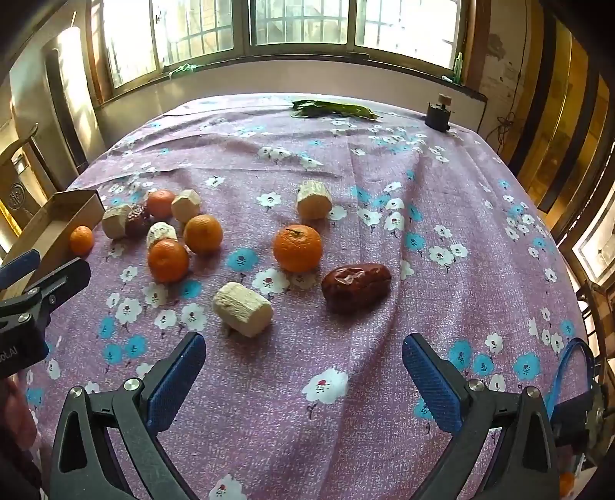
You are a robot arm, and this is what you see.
The camera sees the mandarin at (297, 248) at a depth of 16.2 cm.
The range from the camera to the red date at (356, 285) is 14.3 cm.
The distance from the camera to the sugarcane chunk at (243, 314) is 13.1 cm.
As the crow flies, the red date at (356, 285) to the mandarin at (297, 248) is 4.8 cm.
